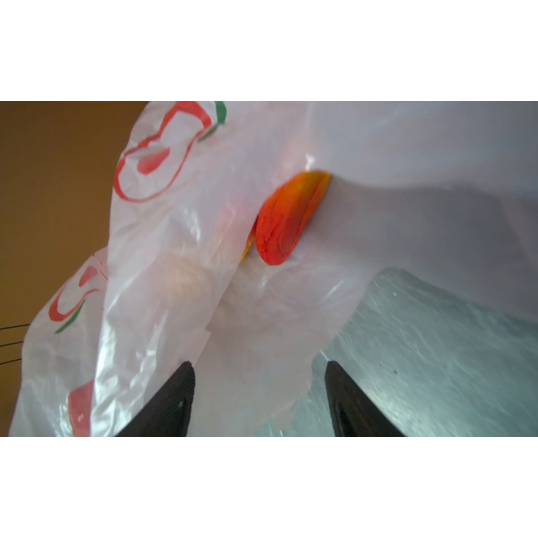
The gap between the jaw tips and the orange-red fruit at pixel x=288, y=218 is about eleven centimetres.
